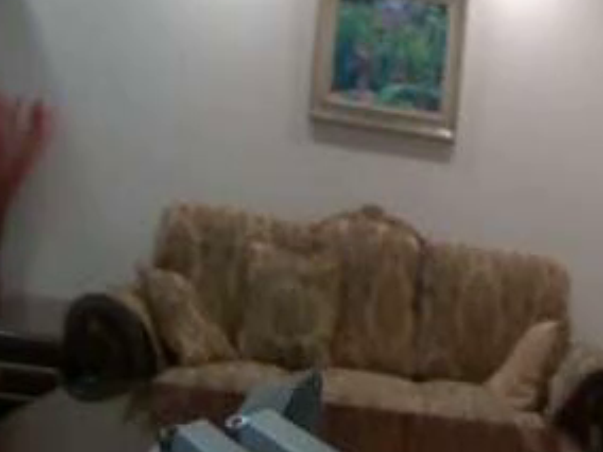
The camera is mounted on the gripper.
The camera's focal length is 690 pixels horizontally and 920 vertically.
Q: How far is pixel (508, 391) from me, looking through this camera?
A. 2.94 m
B. 5.16 m
C. 1.67 m
A: A
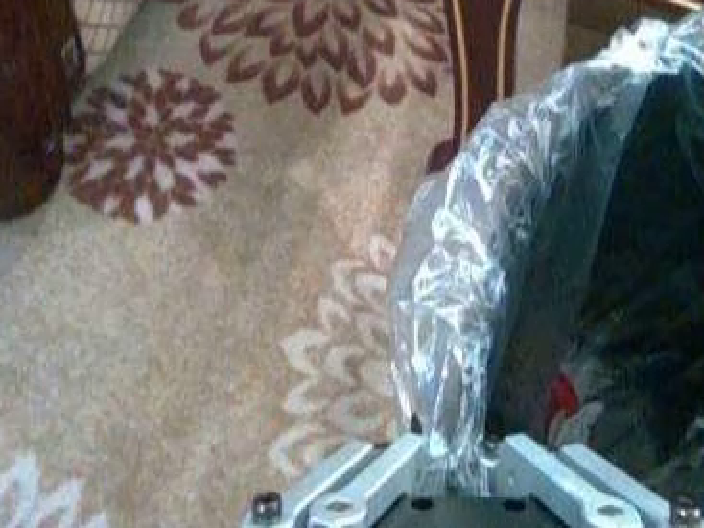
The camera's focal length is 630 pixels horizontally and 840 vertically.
Q: How far is pixel (495, 14) from me, looking through this camera?
A. 1.29 m
B. 0.61 m
A: B
